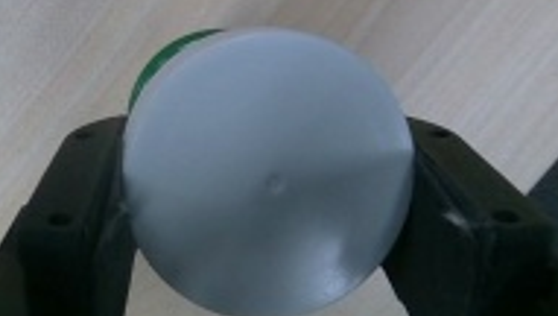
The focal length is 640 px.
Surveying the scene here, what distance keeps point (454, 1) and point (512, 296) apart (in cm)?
15.0

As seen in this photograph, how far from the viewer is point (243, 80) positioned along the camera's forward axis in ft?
0.26

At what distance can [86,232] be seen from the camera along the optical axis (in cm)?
7.1

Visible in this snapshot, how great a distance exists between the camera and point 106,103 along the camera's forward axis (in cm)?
18.6

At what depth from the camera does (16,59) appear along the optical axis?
175 millimetres

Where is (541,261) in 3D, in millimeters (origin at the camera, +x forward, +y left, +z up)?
(76, -29, -11)

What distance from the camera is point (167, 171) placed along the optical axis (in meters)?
0.08

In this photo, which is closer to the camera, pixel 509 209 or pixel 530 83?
pixel 509 209

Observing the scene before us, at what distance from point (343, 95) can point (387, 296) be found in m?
0.16

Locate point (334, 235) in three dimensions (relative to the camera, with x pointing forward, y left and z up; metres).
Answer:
(0.081, -0.007, -0.010)

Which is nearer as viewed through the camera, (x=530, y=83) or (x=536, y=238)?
(x=536, y=238)

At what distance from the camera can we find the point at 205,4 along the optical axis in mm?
187

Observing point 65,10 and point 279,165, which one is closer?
point 279,165

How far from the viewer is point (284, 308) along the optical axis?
82 mm

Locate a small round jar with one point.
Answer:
(270, 174)

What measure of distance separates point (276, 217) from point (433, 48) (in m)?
0.15

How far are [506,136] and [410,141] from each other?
0.493ft

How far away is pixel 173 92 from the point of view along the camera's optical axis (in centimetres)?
7.8
